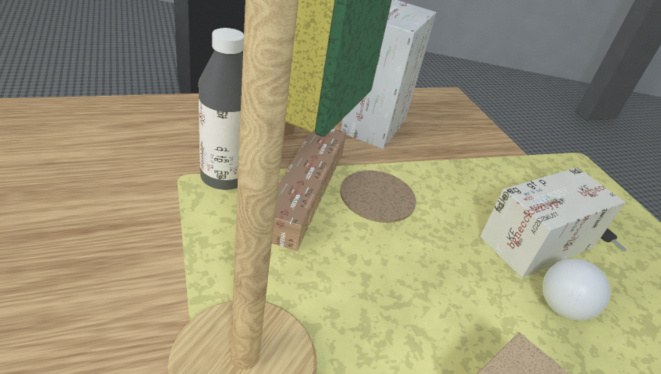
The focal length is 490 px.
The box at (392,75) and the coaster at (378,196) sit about 15.4 centimeters from each other.
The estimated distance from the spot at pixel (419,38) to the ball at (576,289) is 34.2 centimeters.
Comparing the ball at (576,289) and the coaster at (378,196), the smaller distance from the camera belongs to the ball.
